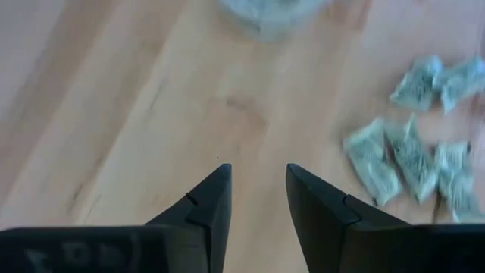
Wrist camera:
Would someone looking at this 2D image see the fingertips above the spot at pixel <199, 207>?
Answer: Yes.
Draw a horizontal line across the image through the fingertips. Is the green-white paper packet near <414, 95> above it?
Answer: Yes.
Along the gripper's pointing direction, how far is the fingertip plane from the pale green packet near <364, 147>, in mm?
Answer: Roughly 61 mm ahead of the tips.
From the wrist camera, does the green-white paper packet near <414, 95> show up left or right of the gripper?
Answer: Right for the green-white paper packet near <414, 95>.
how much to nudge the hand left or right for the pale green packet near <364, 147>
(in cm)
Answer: Close to 7.5 cm to the right.
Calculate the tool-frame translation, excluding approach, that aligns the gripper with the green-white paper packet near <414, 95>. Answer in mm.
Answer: The gripper should go 117 mm to the right and 20 mm up.
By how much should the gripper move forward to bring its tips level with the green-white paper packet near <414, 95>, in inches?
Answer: 3.2 in more.
